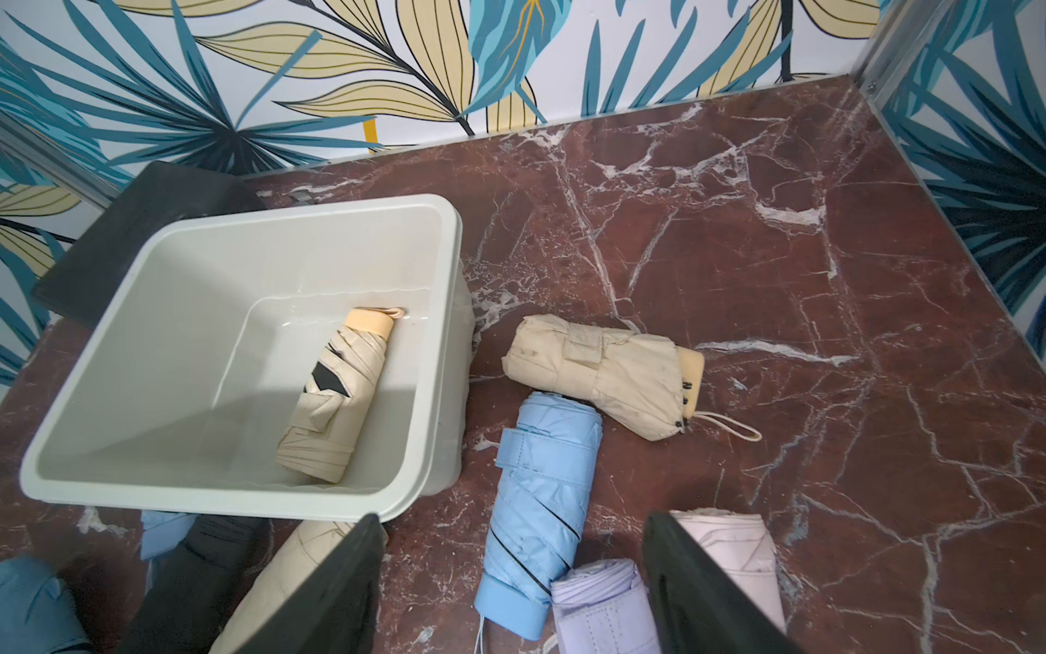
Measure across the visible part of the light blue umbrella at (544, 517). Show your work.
Actual span ≈ 7.0 cm
Opposite edges: (493, 507), (583, 525)
Span in the image = √((583 - 493)² + (525 - 507)²) = 92 px
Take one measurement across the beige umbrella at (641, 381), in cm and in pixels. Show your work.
Actual span ≈ 21.7 cm
Opposite edges: (519, 327), (760, 434)
Span in the image = √((760 - 519)² + (434 - 327)²) = 264 px
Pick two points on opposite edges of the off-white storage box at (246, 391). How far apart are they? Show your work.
Actual span ≈ 22.4 cm
Opposite edges: (240, 514), (257, 212)
Span in the image = √((257 - 240)² + (514 - 212)²) = 302 px
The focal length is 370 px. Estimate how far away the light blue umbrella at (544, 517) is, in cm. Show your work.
Distance = focal length · actual span / span in the image = 370 · 7.0 / 92 = 28.2 cm
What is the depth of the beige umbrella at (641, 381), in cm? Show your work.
Distance = focal length · actual span / span in the image = 370 · 21.7 / 264 = 30.4 cm
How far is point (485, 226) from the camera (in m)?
0.46
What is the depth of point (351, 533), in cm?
8.3
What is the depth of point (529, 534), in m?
0.28
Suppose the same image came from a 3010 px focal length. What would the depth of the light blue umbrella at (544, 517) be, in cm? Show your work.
Distance = focal length · actual span / span in the image = 3010 · 7.0 / 92 = 229.0 cm
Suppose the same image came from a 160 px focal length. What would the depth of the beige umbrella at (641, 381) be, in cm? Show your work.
Distance = focal length · actual span / span in the image = 160 · 21.7 / 264 = 13.2 cm
